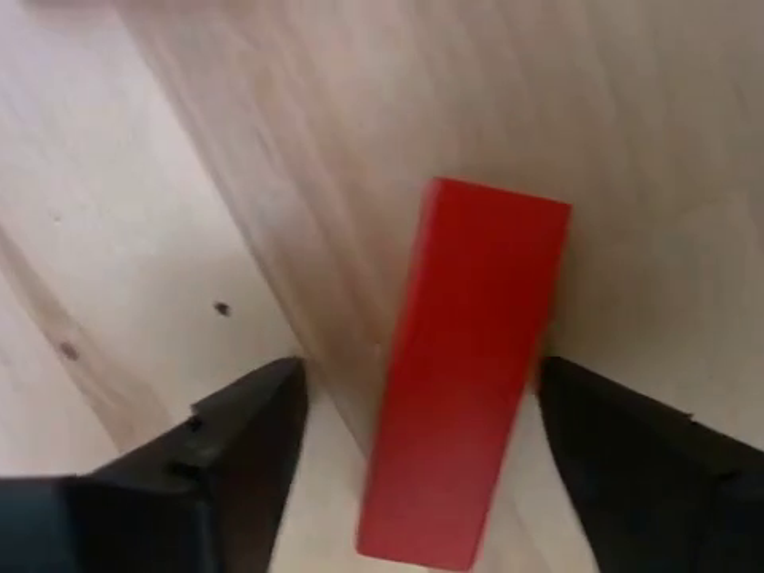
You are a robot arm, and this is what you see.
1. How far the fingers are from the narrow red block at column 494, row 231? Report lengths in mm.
37
